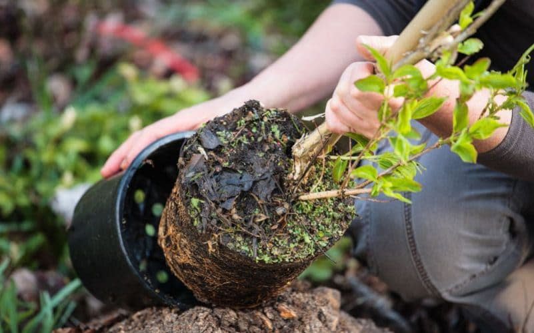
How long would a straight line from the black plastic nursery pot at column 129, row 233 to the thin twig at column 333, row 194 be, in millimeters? 298 millimeters
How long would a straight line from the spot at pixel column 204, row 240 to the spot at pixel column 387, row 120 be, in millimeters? 241 millimeters
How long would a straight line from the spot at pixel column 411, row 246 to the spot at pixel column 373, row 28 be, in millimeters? 309 millimeters
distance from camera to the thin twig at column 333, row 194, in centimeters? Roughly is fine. 93 centimeters
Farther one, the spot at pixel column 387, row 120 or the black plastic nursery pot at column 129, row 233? The black plastic nursery pot at column 129, row 233
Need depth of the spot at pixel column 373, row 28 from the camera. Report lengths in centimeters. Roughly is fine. 123 centimeters
